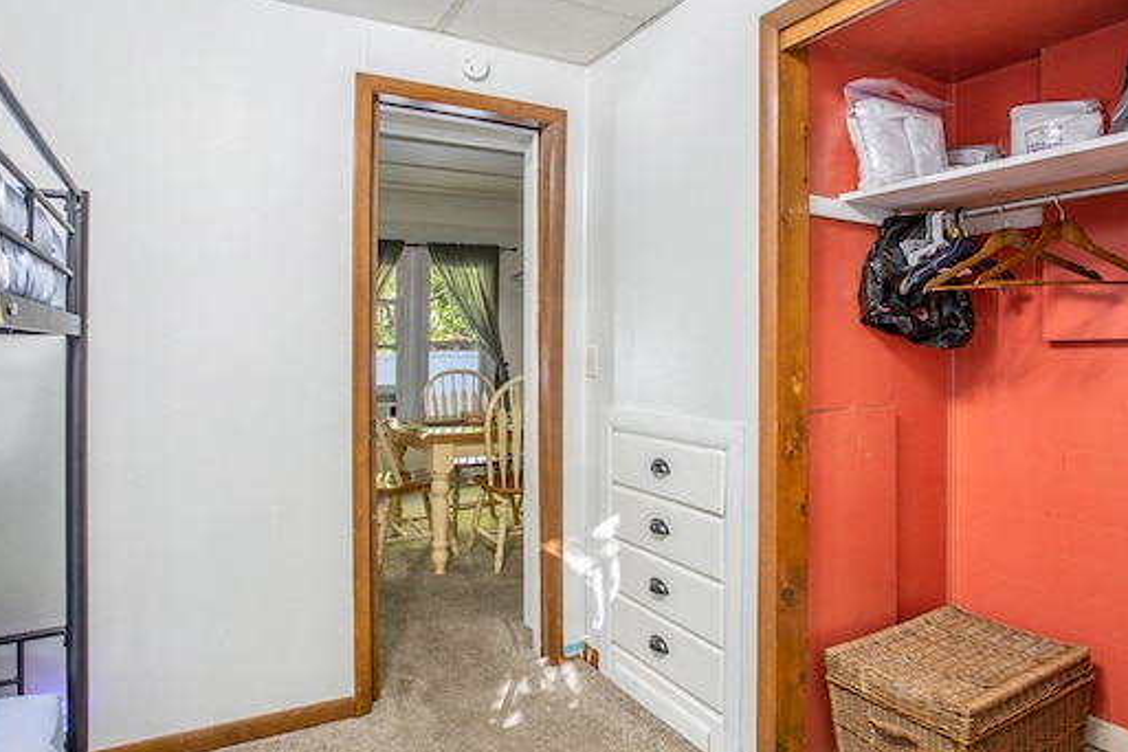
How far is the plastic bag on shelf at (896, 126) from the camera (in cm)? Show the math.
Endpoints: (875, 77), (875, 189)
True size ≈ 31.3 cm
Apparent size = 189 - 77 = 112 px
Focal length ≈ 730 px
Depth = focal length * true size / apparent size = 730 * 31.3 / 112 = 204.0 cm
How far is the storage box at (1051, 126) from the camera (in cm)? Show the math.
Endpoints: (1009, 131), (1104, 114)
True size ≈ 24.0 cm
Apparent size = sqrt((1104 - 1009)^2 + (131 - 114)^2) = 97 px
Depth = focal length * true size / apparent size = 730 * 24.0 / 97 = 180.6 cm
